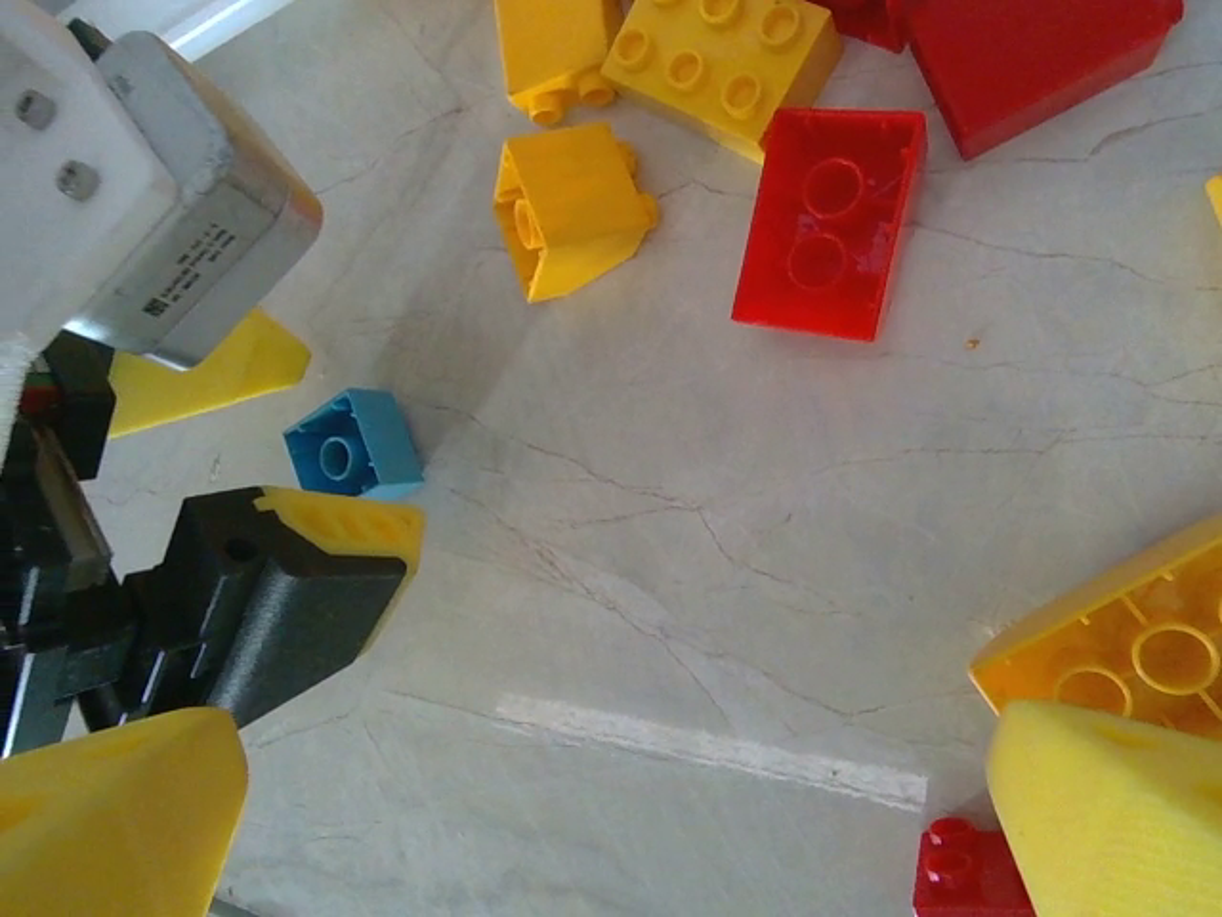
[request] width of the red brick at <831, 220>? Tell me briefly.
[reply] Just about 3.2 centimetres.
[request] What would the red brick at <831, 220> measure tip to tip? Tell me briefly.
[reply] About 4.8 centimetres.
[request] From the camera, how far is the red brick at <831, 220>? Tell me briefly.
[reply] Estimated at 16.2 centimetres.
